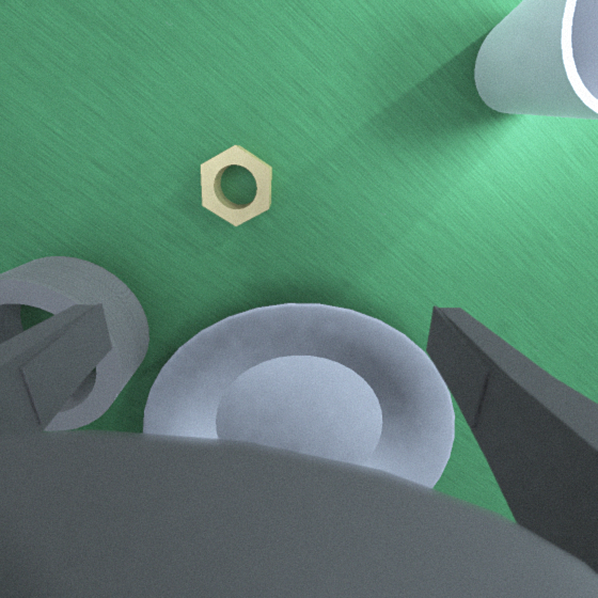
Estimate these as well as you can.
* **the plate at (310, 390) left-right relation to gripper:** right
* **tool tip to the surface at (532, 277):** 0.220 meters
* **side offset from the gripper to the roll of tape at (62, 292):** left by 0.122 meters
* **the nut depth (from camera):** 0.213 meters
